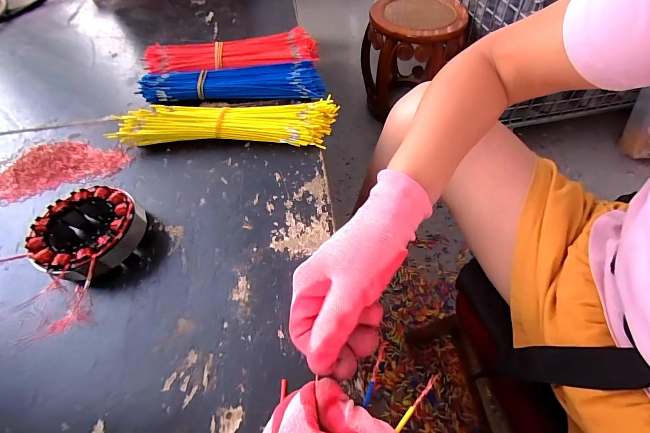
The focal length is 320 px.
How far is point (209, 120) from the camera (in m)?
0.40
